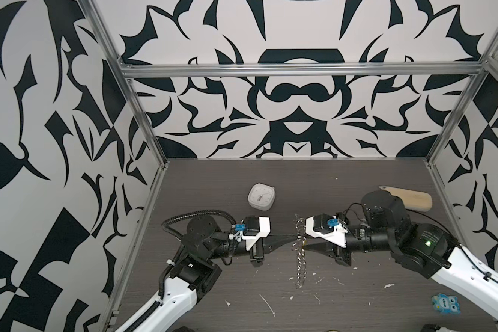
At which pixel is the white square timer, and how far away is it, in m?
(261, 196), 1.068 m
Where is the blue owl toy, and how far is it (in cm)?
(450, 305), 83.3 cm
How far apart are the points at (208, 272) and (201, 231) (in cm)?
9.3
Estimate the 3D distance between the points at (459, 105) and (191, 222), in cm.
103.0
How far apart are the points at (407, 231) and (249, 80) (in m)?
0.748
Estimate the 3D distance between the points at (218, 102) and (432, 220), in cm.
83.8
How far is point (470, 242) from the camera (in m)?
1.038
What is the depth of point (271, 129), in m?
1.155
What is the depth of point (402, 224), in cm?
50.6
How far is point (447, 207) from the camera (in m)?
1.130
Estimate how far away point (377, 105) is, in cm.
108.7
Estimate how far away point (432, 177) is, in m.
1.214
